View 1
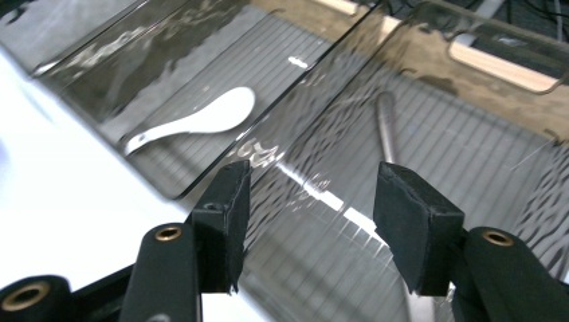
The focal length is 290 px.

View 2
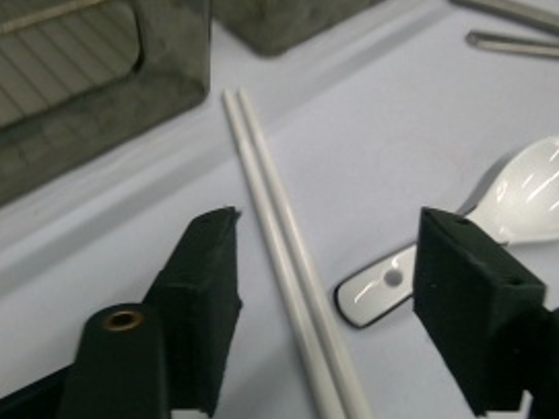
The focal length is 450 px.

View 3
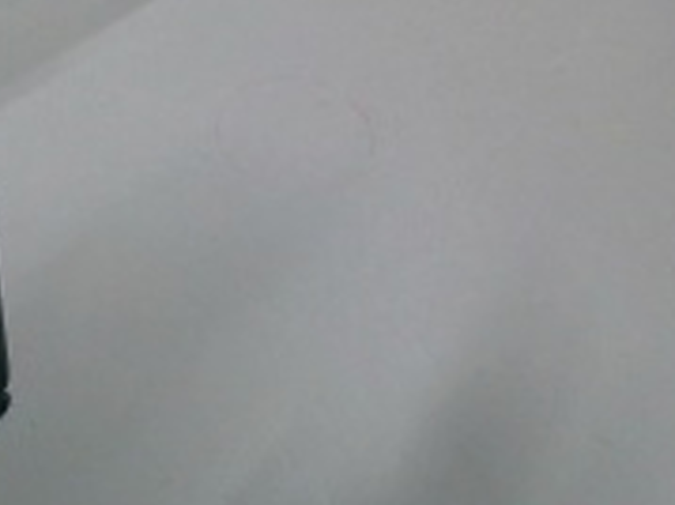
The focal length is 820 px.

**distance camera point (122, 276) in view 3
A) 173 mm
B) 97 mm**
A

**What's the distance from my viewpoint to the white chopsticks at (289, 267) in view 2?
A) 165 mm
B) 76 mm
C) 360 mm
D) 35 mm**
A

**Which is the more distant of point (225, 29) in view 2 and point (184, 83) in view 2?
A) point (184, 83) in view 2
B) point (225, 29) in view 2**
B

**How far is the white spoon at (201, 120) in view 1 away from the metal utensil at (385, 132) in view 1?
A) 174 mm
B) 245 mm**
A

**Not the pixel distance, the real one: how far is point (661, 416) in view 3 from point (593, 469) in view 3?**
22 mm

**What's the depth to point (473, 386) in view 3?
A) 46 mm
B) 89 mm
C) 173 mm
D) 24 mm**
C

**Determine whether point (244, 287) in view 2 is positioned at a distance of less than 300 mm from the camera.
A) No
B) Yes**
B

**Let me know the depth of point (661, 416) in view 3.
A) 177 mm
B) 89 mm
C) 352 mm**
A

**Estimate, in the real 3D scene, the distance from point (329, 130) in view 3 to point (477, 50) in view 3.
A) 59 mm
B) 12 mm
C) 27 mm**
A

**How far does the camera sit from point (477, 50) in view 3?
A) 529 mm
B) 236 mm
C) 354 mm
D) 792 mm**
B

